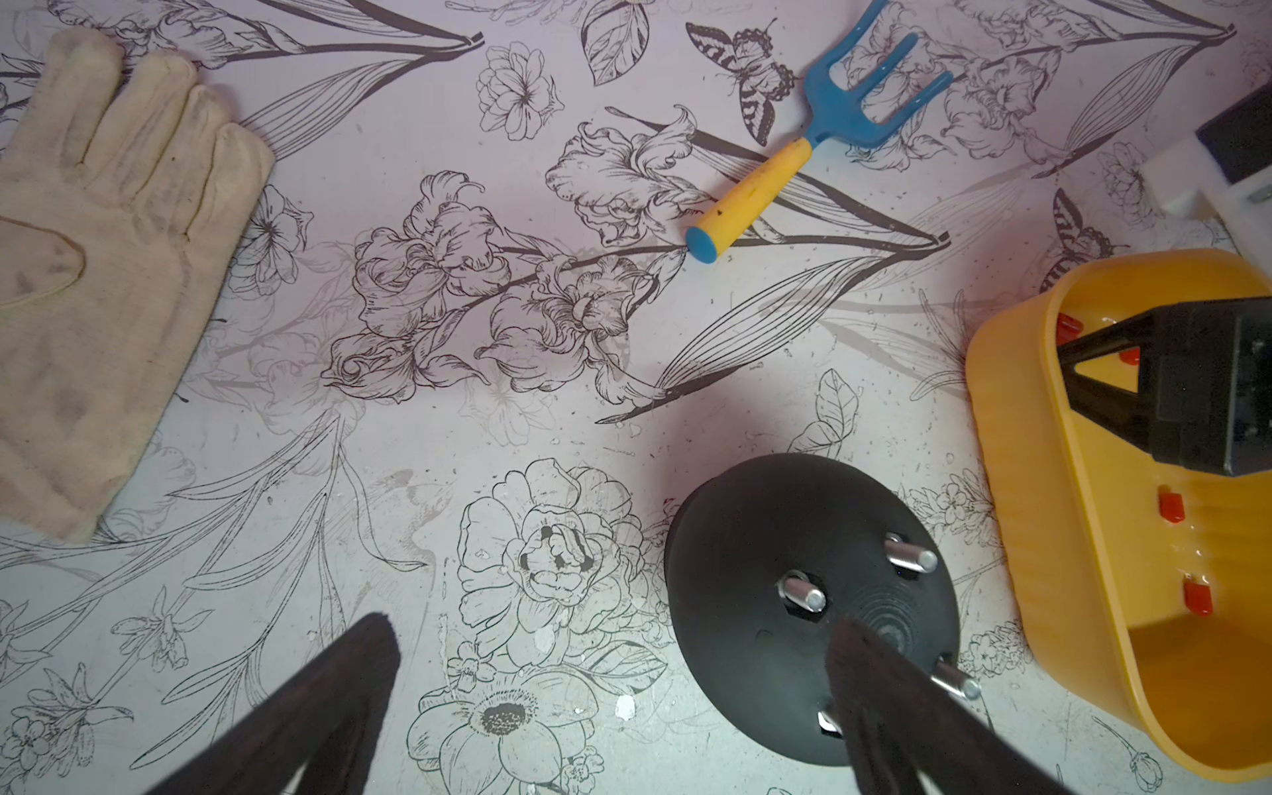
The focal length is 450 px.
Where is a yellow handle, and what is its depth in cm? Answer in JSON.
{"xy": [752, 194], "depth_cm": 27.4}
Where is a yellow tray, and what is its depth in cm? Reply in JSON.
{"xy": [1084, 511], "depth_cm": 22.2}
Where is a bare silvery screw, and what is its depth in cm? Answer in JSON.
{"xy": [907, 556], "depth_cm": 15.4}
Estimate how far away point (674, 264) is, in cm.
28.6
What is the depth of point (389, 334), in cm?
26.0
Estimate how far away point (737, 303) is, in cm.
28.7
